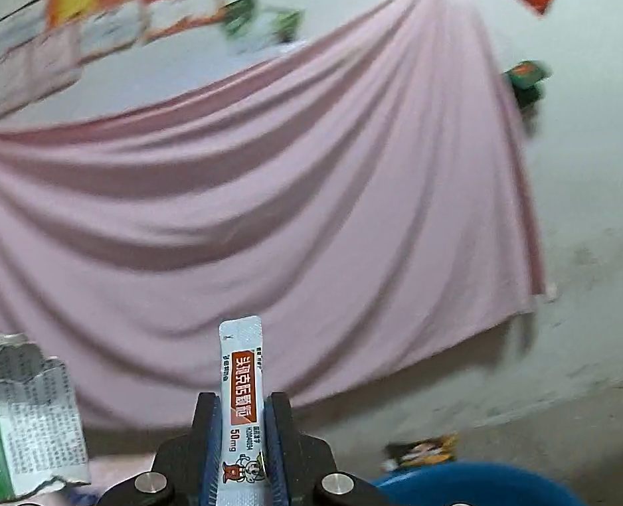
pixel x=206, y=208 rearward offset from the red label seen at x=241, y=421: 38.5 in.
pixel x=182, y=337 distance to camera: 41.9 in.
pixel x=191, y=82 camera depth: 44.1 in.
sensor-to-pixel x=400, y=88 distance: 43.4 in.
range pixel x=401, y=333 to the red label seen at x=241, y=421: 40.2 in.
